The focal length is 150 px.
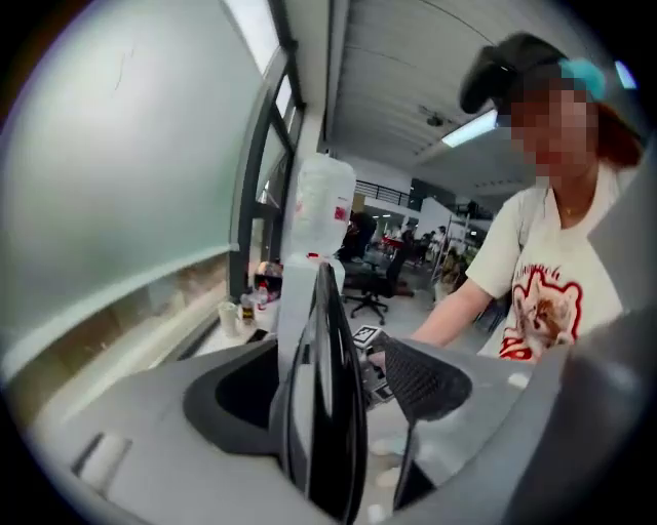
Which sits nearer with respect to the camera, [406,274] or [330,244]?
[330,244]

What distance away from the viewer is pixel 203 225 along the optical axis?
629 mm

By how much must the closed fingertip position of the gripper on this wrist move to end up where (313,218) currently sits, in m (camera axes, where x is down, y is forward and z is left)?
(-0.239, 0.515, 0.078)

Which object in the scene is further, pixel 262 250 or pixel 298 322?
pixel 262 250

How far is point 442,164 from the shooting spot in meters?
2.532

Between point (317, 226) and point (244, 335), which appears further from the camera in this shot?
point (244, 335)

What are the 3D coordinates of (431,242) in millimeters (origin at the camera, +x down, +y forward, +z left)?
(-507, 3328, -2433)

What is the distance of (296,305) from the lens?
2.281 feet

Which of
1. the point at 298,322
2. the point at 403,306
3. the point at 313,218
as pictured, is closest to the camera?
the point at 313,218

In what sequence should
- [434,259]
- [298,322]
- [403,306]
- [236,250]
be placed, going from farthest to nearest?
[434,259]
[403,306]
[236,250]
[298,322]

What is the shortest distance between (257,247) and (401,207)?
3.959m

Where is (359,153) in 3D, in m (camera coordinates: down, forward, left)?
(-2.484, 3.020, -0.658)

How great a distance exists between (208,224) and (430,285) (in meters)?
3.996

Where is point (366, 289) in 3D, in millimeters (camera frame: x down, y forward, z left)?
(331, 1907, -460)

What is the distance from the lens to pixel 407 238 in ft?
5.557

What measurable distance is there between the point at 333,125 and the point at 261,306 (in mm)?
3018

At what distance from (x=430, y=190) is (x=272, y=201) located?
171.68 inches

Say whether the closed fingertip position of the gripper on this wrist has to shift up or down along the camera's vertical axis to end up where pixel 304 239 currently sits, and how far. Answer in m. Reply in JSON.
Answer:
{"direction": "up", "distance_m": 0.157}

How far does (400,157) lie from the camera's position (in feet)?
9.392

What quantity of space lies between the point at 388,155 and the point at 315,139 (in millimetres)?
2222

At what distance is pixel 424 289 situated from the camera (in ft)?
10.899

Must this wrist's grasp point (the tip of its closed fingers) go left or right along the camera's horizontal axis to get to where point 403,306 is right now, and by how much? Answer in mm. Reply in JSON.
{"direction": "right", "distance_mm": 1194}

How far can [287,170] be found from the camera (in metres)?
1.605

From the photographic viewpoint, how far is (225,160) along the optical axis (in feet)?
2.111

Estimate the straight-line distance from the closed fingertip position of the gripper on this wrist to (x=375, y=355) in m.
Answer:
0.235

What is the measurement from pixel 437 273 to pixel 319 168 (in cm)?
364.9

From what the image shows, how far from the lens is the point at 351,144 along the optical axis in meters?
2.748
